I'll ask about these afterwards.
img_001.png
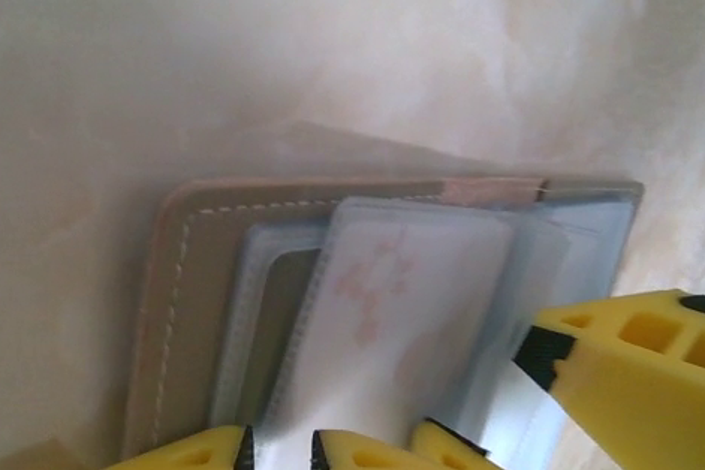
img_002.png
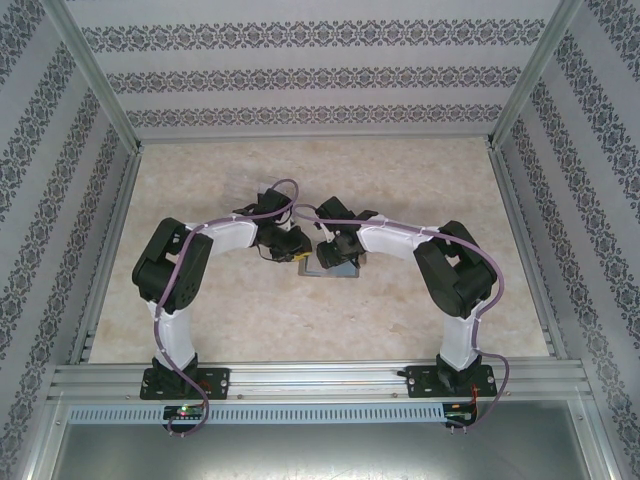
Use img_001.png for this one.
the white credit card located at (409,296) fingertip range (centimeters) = 4.0
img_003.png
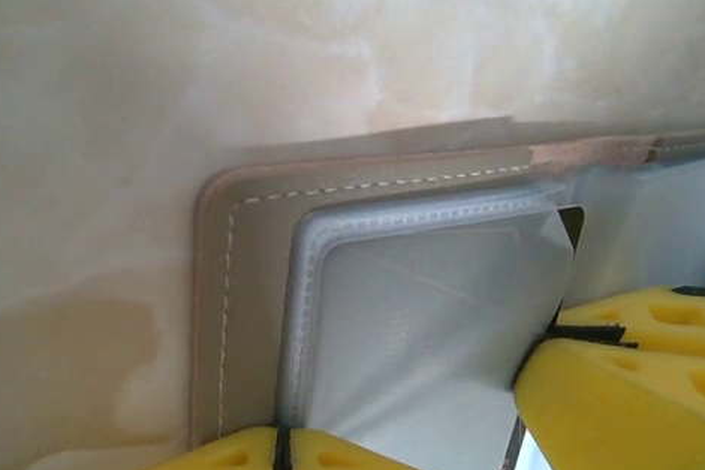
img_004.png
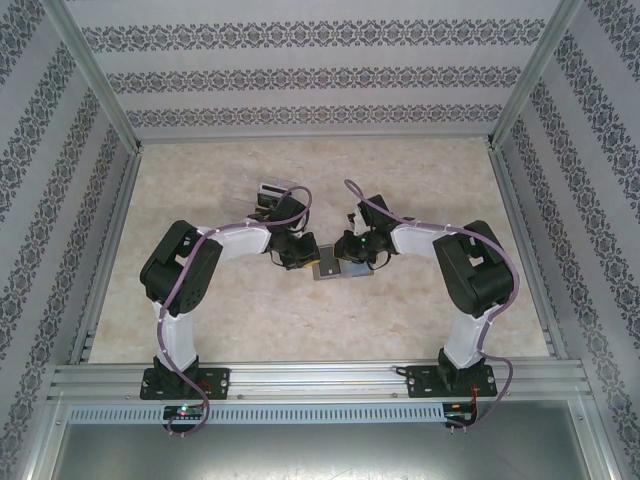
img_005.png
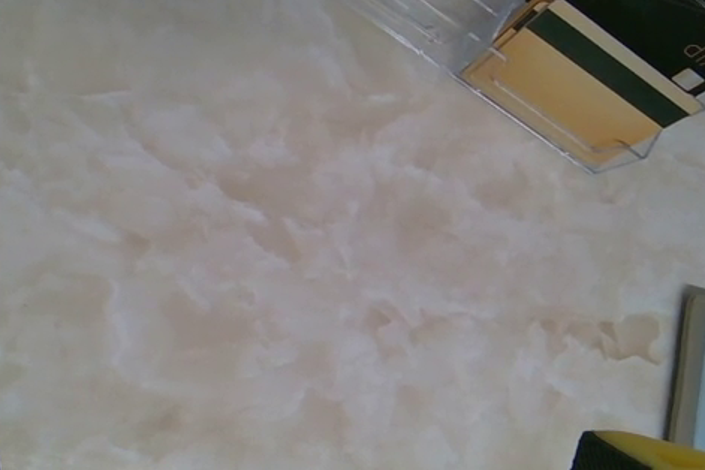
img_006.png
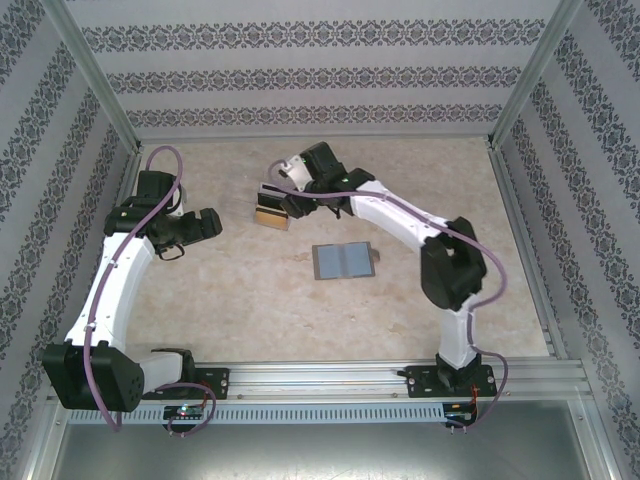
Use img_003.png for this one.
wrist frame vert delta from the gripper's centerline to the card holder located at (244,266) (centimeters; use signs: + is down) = -3.4
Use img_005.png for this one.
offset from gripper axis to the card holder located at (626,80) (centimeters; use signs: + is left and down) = -15.3, -2.2
